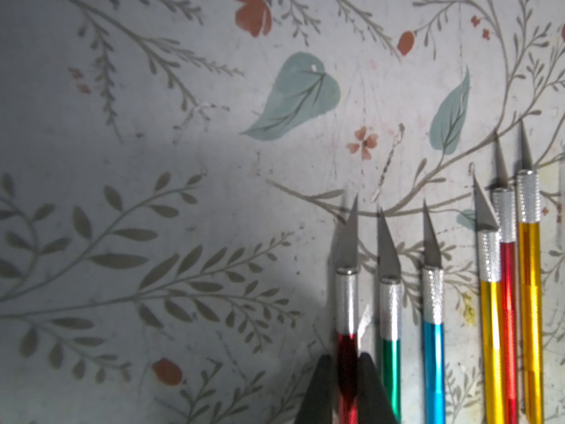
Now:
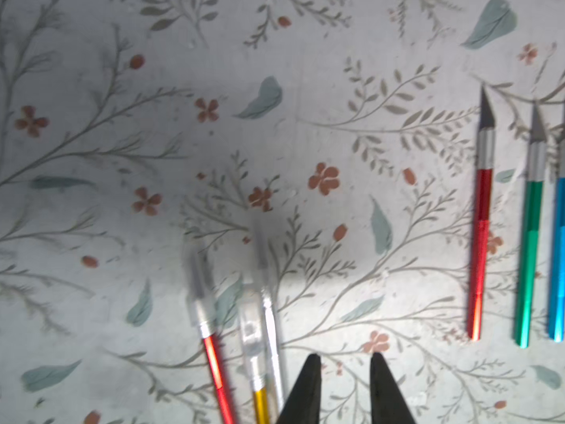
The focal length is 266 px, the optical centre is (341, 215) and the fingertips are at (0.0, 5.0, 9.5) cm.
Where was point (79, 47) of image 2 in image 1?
out of view
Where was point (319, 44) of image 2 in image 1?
out of view
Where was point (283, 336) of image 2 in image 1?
out of view
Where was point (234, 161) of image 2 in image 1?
out of view
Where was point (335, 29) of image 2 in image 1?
out of view
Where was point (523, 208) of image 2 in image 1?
[379, 371]
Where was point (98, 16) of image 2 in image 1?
out of view
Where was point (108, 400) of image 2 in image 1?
out of view
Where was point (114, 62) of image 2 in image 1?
out of view
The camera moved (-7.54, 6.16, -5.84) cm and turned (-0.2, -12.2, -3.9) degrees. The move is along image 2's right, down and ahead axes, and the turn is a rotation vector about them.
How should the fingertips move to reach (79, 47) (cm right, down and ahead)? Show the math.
In image 1: out of view, so can't triangulate
Depth by eye ~ 12.7 cm
Right of the camera ~ -12.6 cm
Down from the camera ~ -7.6 cm
From the fingertips = (right, down, depth) - fingertips = (-12.6, -7.6, 12.7) - (0.0, 5.0, 9.5) = (-12.6, -12.6, 3.2) cm
Would the fingertips close on that exact spot? no
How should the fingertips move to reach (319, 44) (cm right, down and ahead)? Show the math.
In image 1: out of view, so can't triangulate
Depth by eye ~ 13.8 cm
Right of the camera ~ -1.2 cm
Down from the camera ~ -8.3 cm
From the fingertips = (right, down, depth) - fingertips = (-1.2, -8.3, 13.8) - (0.0, 5.0, 9.5) = (-1.2, -13.3, 4.3) cm
Would the fingertips close on that exact spot? no
